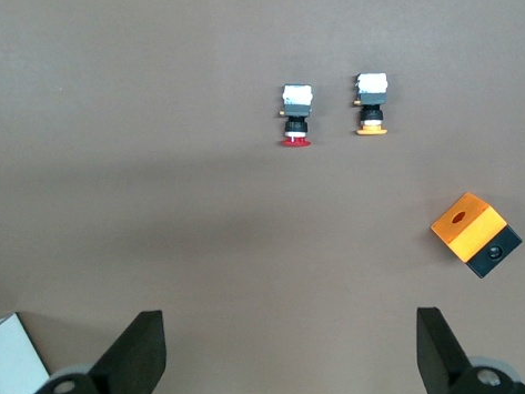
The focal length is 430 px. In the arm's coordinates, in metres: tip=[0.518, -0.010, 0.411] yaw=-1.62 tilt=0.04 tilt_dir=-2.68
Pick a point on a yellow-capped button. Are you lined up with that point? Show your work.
Yellow-capped button: at (373, 110)
Spot straight below the gripper: (302, 159)
Gap right in the image: about 0.091 m
Gap up in the image: about 0.065 m
Image right, in the arm's axes = (cos(yaw), sin(yaw)) = (cos(-1.62), sin(-1.62)) = (-0.049, -0.999)
Image up, in the arm's axes = (-sin(yaw), cos(yaw)) = (0.999, -0.049)
Move = gap right * image right + gap up * image up = 0.091 * (-0.049, -0.999) + 0.065 * (0.999, -0.049) = (0.060, -0.094) m
Goal = tip + move = (0.518, -0.010) + (0.060, -0.094) = (0.578, -0.104) m
Length of the move = sqrt(0.060^2 + (-0.094)^2) = 0.112 m
Lined up (within 0.02 m)? 0.112 >= 0.02, so no
